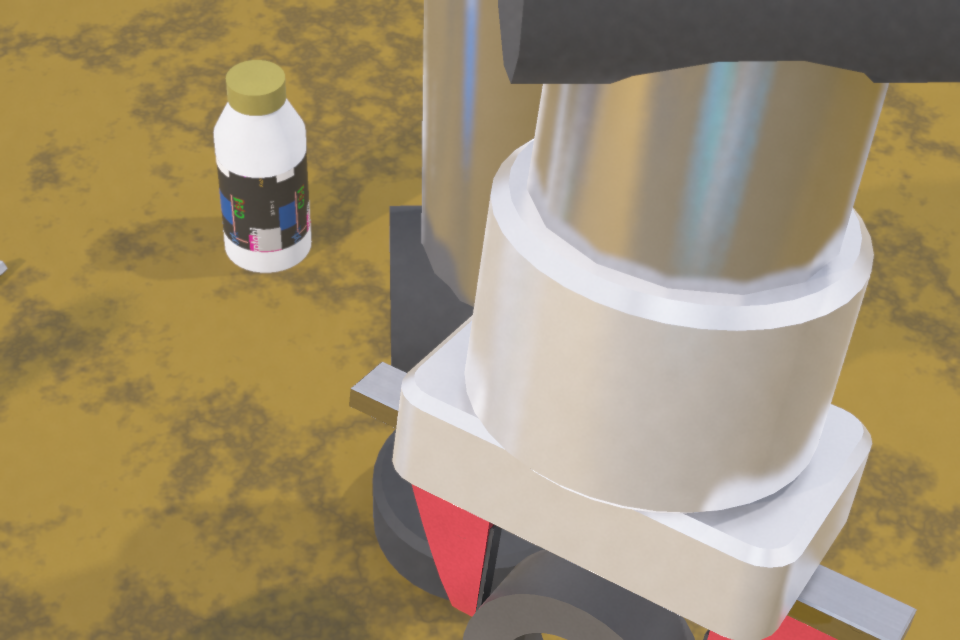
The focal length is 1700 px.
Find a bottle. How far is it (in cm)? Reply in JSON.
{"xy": [262, 171], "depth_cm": 87.7}
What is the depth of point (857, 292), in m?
0.308
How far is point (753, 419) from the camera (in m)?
0.308
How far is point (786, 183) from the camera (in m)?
0.286
